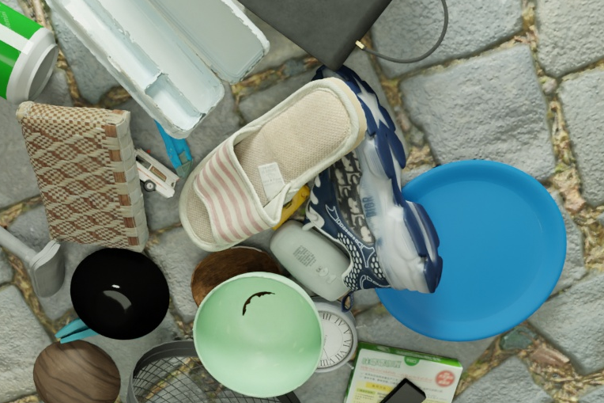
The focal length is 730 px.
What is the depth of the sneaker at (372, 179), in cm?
79.8
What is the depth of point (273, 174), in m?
0.750
